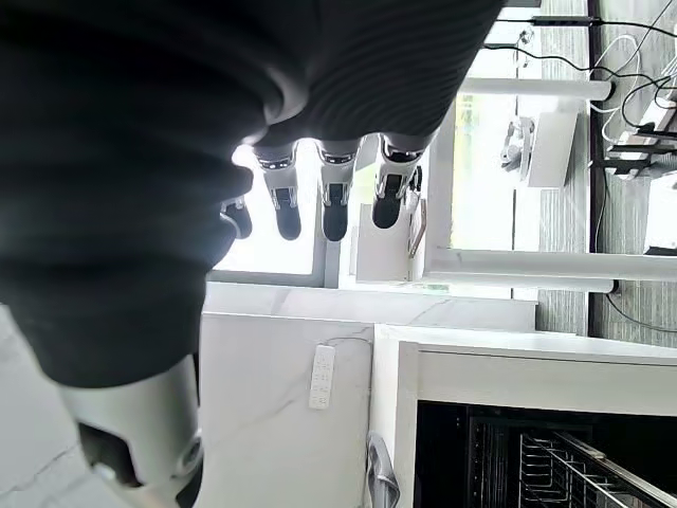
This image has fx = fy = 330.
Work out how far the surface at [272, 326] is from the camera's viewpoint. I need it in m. About 1.063 m.
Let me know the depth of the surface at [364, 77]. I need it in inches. Maybe 2.8 in.
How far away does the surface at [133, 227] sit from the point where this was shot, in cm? 5.1 cm from the camera.
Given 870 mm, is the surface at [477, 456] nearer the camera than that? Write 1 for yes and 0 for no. 1
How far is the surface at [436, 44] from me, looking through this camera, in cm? About 6.5 cm.
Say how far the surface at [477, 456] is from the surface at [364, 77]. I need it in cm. Somewhere around 73.0 cm.
